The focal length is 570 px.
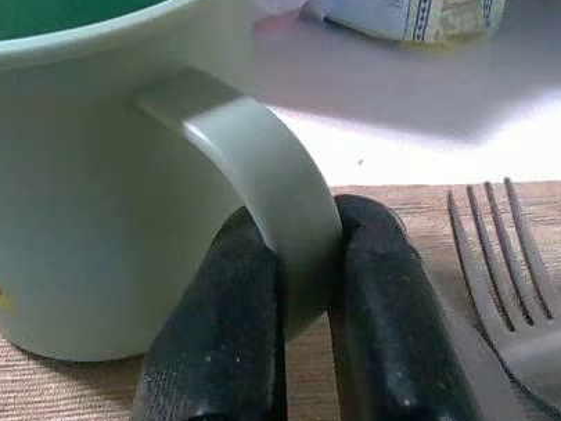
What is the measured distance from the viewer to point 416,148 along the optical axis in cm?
20.6

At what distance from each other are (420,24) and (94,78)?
0.701ft

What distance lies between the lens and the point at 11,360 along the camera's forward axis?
12.7 cm

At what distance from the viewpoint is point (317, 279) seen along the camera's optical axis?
82 mm

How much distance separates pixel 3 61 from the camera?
0.07 m

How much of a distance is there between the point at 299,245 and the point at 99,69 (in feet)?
0.13

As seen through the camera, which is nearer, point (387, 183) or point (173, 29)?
point (173, 29)

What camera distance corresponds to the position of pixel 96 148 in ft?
0.29

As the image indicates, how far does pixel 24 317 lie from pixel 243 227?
0.215ft

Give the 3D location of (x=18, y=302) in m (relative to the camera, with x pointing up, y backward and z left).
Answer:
(-0.019, -0.117, 0.055)

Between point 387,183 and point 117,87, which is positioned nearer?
point 117,87

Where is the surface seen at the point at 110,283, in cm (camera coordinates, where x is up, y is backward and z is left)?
(-1.4, -11.2, 3.4)

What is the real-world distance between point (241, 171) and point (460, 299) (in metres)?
0.09

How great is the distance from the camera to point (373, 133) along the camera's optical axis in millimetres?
213

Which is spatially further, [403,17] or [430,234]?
[403,17]

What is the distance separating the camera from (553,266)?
15.8 cm

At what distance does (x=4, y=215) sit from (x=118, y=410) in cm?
4.8

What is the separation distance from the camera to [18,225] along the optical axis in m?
0.10

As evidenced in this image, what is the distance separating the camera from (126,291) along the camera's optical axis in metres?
0.12

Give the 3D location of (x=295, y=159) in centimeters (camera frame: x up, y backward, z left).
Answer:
(0.7, -7.9, -0.2)

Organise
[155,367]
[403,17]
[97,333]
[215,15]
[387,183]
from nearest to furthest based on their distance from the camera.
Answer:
[155,367]
[215,15]
[97,333]
[387,183]
[403,17]

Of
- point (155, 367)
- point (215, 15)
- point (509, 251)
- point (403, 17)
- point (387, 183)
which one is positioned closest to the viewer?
point (155, 367)

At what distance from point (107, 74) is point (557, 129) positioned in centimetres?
19.4
